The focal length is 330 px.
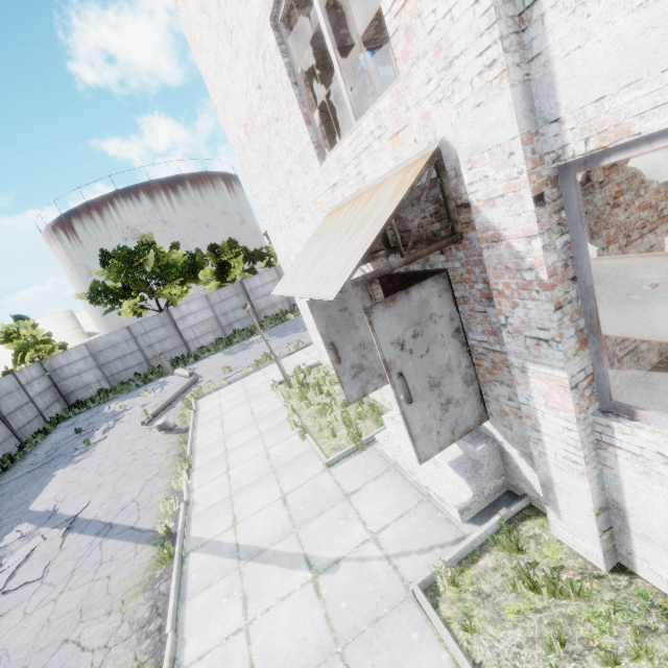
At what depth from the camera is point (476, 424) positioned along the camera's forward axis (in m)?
4.52

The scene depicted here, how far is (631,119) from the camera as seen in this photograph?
198 cm

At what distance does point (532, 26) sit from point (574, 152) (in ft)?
2.83

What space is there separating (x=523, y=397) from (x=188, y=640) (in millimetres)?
5382

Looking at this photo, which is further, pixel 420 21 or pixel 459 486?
pixel 459 486

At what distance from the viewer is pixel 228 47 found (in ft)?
23.8

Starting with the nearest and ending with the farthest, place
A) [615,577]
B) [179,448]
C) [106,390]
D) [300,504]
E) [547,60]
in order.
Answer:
[547,60]
[615,577]
[300,504]
[179,448]
[106,390]

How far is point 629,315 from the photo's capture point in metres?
4.07

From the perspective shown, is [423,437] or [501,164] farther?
[423,437]

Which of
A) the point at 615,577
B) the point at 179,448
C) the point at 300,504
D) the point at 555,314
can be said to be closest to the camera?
the point at 555,314

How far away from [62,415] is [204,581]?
68.2 feet

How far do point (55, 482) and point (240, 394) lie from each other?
22.1 feet

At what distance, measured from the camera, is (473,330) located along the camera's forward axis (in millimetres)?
4070

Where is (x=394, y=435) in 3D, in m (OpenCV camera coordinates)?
(1.18, 1.99, 6.55)

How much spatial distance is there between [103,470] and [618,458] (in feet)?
43.8

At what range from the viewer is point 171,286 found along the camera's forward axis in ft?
83.5

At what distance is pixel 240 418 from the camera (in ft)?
35.7

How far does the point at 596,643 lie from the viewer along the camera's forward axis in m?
3.07

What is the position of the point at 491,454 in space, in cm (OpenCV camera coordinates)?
(219, 168, 466)

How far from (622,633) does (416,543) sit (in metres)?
2.17

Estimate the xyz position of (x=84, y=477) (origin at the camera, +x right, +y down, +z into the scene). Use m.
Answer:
(-8.27, 4.75, 11.05)

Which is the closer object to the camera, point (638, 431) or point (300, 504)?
point (638, 431)

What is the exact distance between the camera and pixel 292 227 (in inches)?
340
